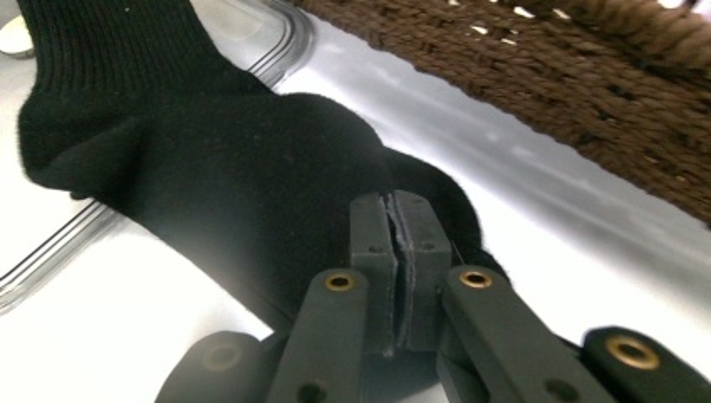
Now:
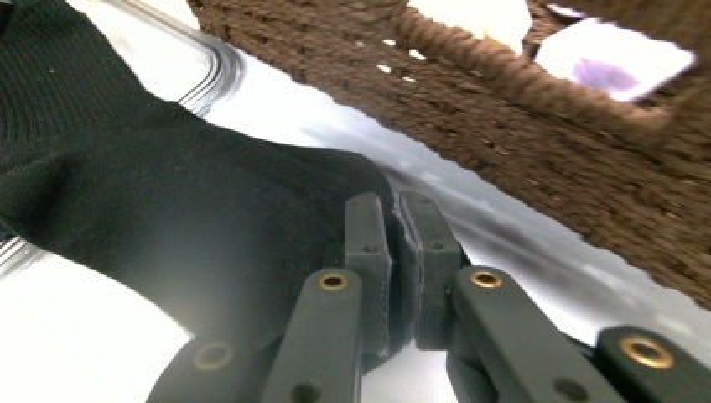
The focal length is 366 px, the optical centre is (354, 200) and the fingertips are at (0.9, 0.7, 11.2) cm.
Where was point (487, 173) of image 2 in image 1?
[590, 150]
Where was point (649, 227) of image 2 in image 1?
out of view
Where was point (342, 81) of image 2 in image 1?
[428, 45]
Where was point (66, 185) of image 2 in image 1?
[146, 155]
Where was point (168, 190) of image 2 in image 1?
[247, 156]
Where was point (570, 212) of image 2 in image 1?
[700, 195]
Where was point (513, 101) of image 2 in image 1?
[650, 62]
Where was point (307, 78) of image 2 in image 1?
[386, 42]
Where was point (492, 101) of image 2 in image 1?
[616, 64]
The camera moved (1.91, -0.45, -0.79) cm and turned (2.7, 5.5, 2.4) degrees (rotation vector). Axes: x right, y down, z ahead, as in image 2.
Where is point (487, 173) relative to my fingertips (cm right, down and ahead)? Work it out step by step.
In image 1: (590, 150)
Lens distortion: small
With the camera's turn undone = (590, 150) rotated by (-2.7, -5.5, -2.4) degrees = (540, 161)
Disparity in x = 540 - 487 = 53 px
Pixels from centre = 540 - 354 = 186 px
Depth = (focal length * move right - pixels from centre * move ahead) / disparity = (366 * 1.91 - 186 * (-0.79)) / 53 = (699.06 - (-146.94)) / 53 = 846 / 53 = 16.0 cm
Right of the camera = (x - centre x) * depth / focal length = (487 - 354) * 16.0 / 366 = 5.8 cm
Down from the camera = (y - centre y) * depth / focal length = (173 - 200) * 16.0 / 366 = -1.2 cm
Offset = (right, down, depth) - fingertips = (5.8, -1.2, 16.0) - (0.9, 0.7, 11.2) = (4.9, -1.9, 4.8) cm
Would the fingertips close on that exact spot? no
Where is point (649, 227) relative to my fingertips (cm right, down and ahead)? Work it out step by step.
In image 1: out of view, so can't triangulate
Estimated depth: about 12.0 cm
Right of the camera = (x - centre x) * depth / focal length = (649 - 354) * 12.0 / 366 = 9.7 cm
Down from the camera = (y - centre y) * depth / focal length = (227 - 200) * 12.0 / 366 = 0.9 cm
Offset = (right, down, depth) - fingertips = (9.7, 0.9, 12.0) - (0.9, 0.7, 11.2) = (8.8, 0.2, 0.8) cm
Would the fingertips close on that exact spot? no
